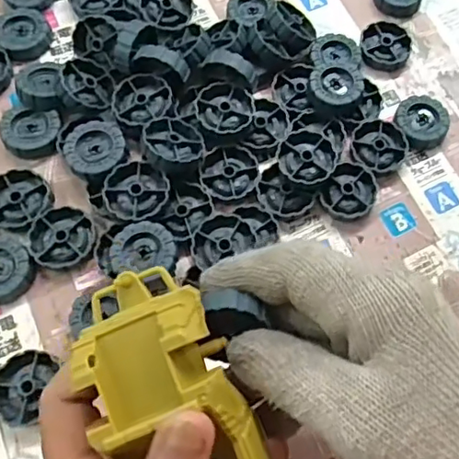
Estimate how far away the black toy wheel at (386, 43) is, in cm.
43.0
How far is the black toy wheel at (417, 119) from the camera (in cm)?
40.7
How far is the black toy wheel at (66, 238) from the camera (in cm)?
35.4
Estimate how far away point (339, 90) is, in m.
0.393
